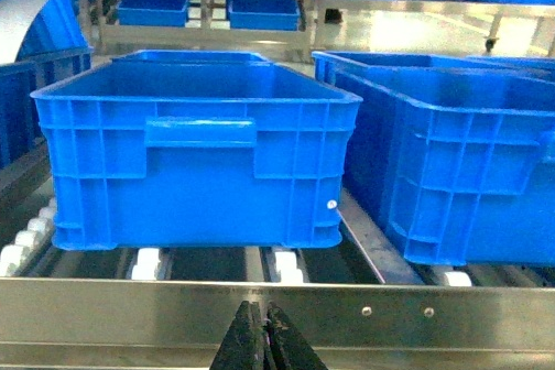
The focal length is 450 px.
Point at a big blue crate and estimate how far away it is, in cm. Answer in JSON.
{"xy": [192, 152], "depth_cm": 43.0}
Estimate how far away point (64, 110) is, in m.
0.409
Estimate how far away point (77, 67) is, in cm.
109.0
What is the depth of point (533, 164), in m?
0.409
